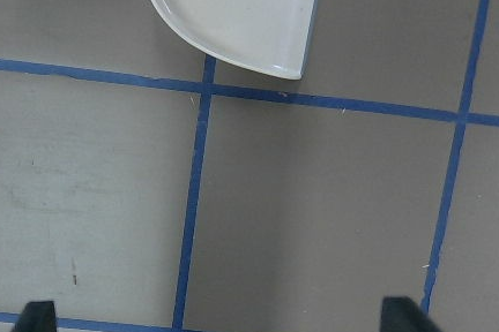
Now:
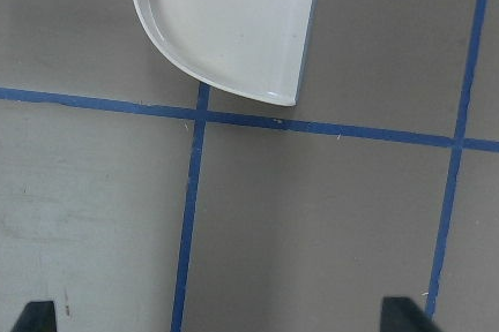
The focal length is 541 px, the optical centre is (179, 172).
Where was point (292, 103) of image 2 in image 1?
[298, 76]
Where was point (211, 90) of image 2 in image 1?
[218, 63]
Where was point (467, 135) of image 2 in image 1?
[471, 110]
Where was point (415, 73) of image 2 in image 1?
[421, 47]
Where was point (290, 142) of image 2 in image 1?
[295, 115]
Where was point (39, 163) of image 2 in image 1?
[47, 135]
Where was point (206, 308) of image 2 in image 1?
[210, 278]
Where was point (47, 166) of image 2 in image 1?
[55, 138]
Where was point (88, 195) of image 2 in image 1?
[95, 167]
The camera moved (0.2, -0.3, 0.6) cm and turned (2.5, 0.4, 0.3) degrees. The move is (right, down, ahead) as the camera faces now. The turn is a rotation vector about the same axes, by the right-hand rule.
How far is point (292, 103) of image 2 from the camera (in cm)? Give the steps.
Same point in image 1: (298, 76)
Lens distortion: small
Corrected for the turn = (298, 76) rotated by (-2.5, -0.4, -0.3) degrees = (293, 100)
Parallax in y = 100 - 103 = -3 px, too small to triangulate
Depth by eye ≈ 47.6 cm
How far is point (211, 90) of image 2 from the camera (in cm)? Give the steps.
Same point in image 1: (218, 63)
Lens distortion: small
Corrected for the turn = (218, 63) rotated by (-2.5, -0.4, -0.3) degrees = (213, 87)
Parallax in y = 87 - 90 = -3 px, too small to triangulate
Depth by eye ≈ 48.5 cm
